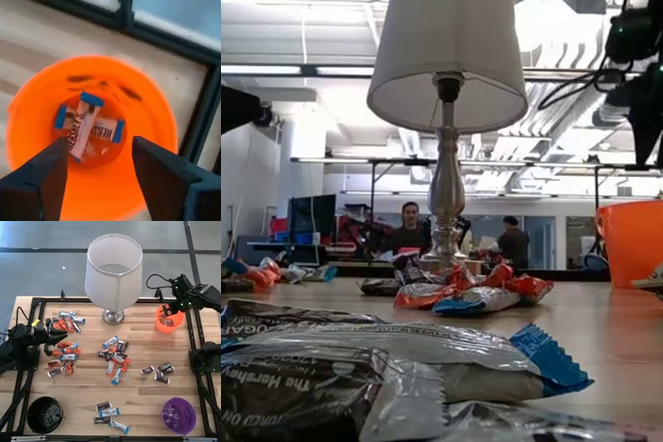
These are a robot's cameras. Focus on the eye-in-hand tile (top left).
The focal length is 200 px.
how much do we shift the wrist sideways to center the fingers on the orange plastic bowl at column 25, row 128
Approximately 69 millimetres left.
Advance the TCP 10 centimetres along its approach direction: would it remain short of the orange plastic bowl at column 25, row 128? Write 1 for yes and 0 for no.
0
